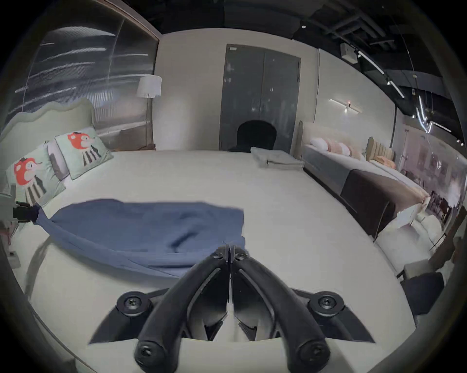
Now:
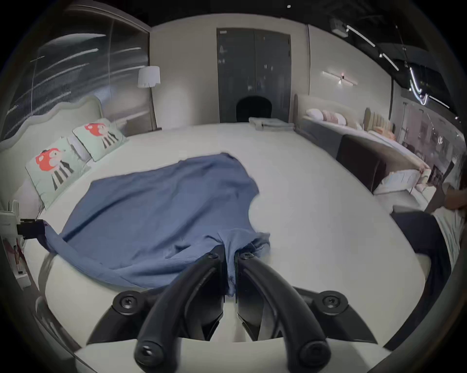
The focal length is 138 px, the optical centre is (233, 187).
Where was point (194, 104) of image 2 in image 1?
[194, 122]
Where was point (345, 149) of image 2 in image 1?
[351, 185]
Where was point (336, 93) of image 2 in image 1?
[341, 121]
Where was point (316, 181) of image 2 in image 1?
[338, 273]
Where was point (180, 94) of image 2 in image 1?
[181, 110]
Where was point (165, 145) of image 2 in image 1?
[144, 179]
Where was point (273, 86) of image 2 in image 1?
[278, 110]
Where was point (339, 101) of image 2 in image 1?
[344, 130]
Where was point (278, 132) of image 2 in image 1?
[285, 171]
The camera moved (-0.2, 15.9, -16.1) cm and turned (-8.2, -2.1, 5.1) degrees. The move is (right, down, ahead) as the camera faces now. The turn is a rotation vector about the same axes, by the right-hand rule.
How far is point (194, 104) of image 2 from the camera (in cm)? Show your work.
Same point in image 1: (194, 122)
Lens distortion: too large to triangulate
Depth by eye ≈ 231.3 cm
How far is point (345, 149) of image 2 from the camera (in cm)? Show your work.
Same point in image 1: (351, 185)
Lens distortion: too large to triangulate
Depth by eye ≈ 125.0 cm
